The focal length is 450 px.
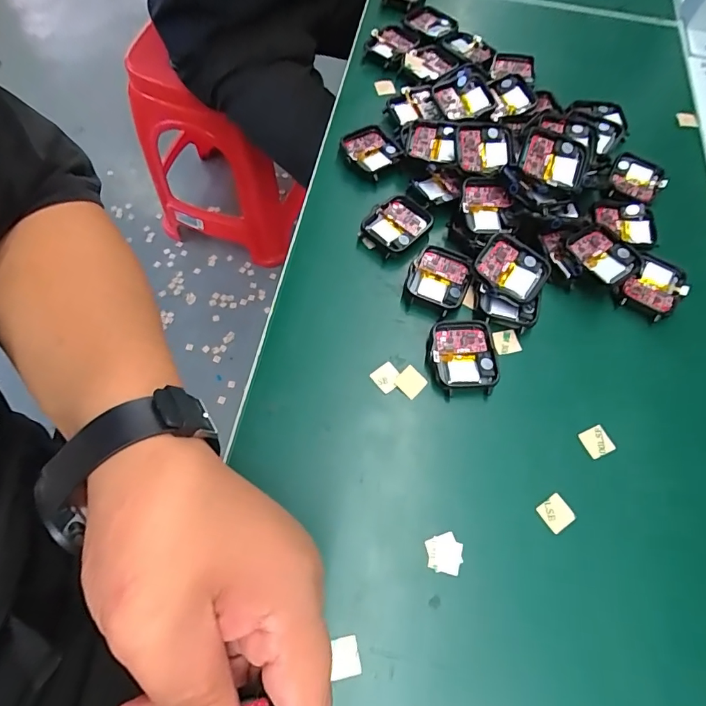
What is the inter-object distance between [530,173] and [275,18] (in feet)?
1.811

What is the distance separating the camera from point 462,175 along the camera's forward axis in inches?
12.04

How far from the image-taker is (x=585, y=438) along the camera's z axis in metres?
0.254

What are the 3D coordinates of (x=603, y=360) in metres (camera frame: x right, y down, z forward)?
(0.154, 0.005, 0.274)

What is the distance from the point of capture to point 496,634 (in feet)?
0.693

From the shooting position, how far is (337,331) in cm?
27.7

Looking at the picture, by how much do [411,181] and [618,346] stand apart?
0.176m

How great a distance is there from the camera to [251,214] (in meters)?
1.020

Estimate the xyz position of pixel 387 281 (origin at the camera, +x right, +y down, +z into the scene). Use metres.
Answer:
(0.023, -0.047, 0.293)

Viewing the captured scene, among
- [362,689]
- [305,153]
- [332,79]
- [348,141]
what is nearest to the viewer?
[362,689]

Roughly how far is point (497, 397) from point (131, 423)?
19.3cm

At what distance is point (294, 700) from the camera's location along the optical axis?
0.488 ft

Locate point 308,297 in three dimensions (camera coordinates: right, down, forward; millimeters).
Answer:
(-29, -36, 288)

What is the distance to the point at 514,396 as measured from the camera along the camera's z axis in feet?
0.864

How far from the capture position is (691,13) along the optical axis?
0.415m

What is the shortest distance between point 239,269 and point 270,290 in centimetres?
9.3

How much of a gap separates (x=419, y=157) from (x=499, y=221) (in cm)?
7.5

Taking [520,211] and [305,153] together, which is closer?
[520,211]

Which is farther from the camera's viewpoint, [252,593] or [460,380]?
[460,380]

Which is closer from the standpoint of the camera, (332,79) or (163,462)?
(163,462)

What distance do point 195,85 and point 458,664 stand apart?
2.710 feet

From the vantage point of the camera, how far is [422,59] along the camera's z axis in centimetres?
37.3

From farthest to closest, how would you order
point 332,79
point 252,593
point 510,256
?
point 332,79
point 510,256
point 252,593
